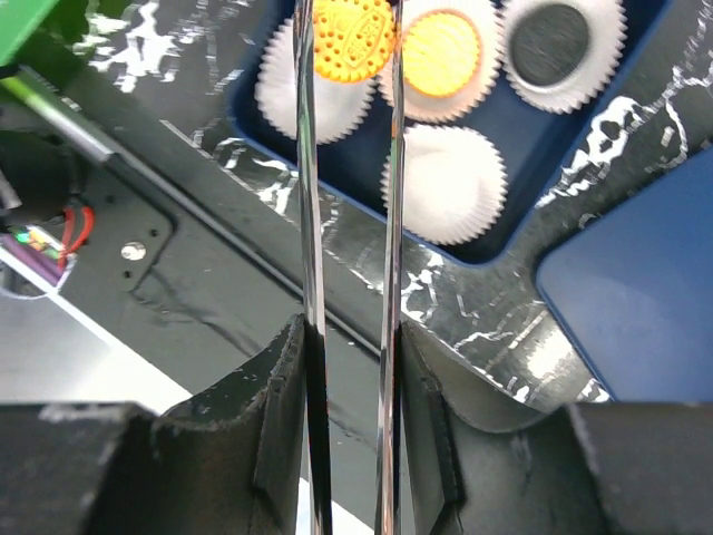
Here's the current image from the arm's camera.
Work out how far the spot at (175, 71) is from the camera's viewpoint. 30 centimetres
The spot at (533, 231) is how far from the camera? 30 centimetres
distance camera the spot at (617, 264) 30 centimetres
